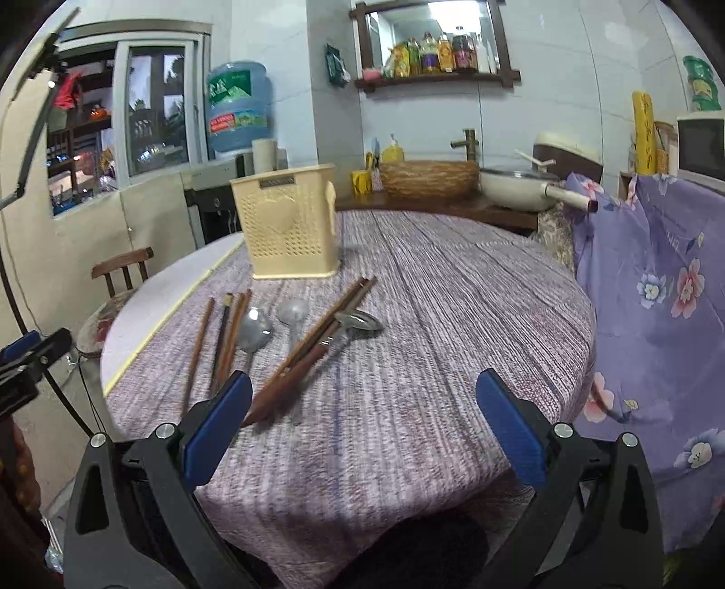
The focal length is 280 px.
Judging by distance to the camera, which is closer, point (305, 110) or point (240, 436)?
point (240, 436)

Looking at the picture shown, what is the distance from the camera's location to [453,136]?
107.6 cm

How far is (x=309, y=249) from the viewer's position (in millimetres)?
379

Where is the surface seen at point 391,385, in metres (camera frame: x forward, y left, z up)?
(0.204, -0.021, -0.071)

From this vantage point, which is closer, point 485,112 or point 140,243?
point 140,243

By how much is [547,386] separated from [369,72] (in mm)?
1367

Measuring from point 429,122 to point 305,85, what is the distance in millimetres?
579

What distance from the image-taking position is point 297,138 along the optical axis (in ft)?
3.238

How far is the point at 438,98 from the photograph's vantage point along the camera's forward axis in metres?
1.016

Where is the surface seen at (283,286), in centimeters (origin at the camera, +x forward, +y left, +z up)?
(37.9, 11.1, 0.9)

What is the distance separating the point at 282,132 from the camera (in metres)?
1.001

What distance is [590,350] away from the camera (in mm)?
205

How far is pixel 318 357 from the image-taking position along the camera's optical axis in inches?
8.78

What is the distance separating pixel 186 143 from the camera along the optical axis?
0.938 meters

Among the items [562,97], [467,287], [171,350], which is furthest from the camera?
[562,97]

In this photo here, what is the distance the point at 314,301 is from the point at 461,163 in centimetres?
75.2

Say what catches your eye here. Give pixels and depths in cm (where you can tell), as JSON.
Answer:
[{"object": "wooden-handled spoon", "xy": [354, 322], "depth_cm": 25.8}, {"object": "cream utensil holder", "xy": [292, 227], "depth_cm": 36.6}, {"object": "flowered purple cloth", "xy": [657, 281]}]

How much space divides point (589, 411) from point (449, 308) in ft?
1.970
